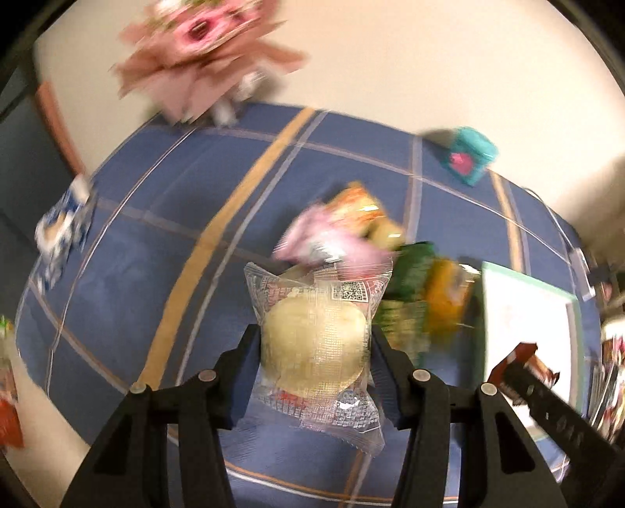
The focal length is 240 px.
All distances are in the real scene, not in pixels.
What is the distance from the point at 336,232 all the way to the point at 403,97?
0.370 metres

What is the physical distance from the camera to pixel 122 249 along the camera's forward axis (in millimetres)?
264

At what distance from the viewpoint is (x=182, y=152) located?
0.358m

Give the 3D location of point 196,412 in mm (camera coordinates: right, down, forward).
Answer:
(-34, 43, 56)

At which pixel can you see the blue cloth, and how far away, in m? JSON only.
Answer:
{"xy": [156, 242], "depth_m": 0.271}

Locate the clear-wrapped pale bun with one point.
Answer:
[316, 346]

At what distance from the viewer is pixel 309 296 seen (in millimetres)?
115

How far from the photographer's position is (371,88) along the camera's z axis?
1.209 ft

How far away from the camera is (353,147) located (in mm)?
374

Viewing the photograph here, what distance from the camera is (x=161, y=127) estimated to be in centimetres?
41.1

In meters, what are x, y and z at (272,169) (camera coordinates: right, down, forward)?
(-0.059, -0.148, 0.338)

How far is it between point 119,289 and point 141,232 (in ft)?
0.290

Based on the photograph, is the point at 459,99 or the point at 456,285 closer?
the point at 456,285

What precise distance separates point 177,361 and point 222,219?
0.599 feet

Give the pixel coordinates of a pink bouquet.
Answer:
[203, 51]

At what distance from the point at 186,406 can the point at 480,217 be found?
1.428ft

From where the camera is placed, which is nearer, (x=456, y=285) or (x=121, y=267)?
(x=456, y=285)

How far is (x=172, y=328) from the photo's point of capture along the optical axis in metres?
0.224

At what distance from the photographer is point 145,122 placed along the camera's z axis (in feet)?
1.411

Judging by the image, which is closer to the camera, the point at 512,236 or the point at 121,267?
the point at 121,267
